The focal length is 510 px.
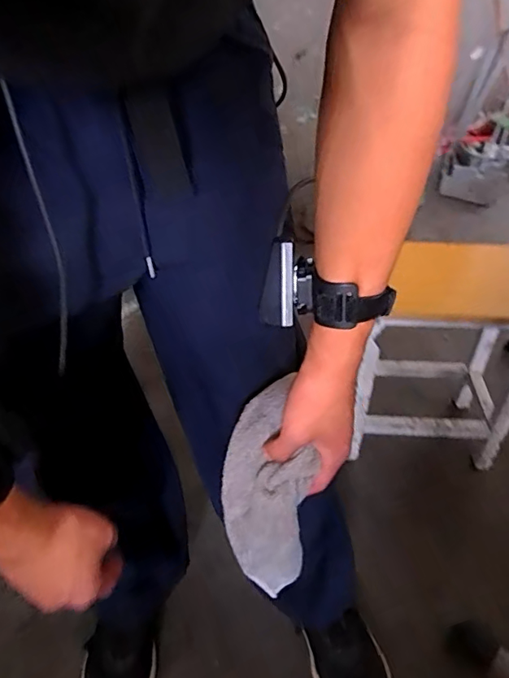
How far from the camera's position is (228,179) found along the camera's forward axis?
466mm

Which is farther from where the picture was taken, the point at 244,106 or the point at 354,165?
the point at 244,106

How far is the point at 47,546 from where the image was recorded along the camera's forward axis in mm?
355

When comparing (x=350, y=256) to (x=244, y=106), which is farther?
(x=244, y=106)

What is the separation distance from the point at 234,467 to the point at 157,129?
30.1cm

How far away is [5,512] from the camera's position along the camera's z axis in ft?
1.03

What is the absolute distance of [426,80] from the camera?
285 mm

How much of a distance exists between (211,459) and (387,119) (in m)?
0.45

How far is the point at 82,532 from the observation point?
38.2 cm

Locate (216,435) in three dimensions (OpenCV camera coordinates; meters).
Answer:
(-0.045, 0.113, 0.597)

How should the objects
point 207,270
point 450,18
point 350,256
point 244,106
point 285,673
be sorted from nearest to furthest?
point 450,18 → point 350,256 → point 244,106 → point 207,270 → point 285,673

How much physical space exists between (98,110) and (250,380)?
29.0 centimetres

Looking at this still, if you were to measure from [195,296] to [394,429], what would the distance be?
644mm

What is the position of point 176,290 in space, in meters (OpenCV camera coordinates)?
(-0.081, -0.051, 0.531)

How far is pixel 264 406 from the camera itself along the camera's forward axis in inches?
19.14

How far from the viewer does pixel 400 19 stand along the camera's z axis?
0.26 metres

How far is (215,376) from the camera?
55.9 centimetres

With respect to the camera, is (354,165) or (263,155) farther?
(263,155)

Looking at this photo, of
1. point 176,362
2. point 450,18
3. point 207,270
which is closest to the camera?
point 450,18

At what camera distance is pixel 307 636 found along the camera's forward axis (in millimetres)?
760

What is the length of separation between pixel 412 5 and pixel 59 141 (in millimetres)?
269

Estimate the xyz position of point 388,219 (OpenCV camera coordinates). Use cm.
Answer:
(8.5, -7.6, 32.3)

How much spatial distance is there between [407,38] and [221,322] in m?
0.32
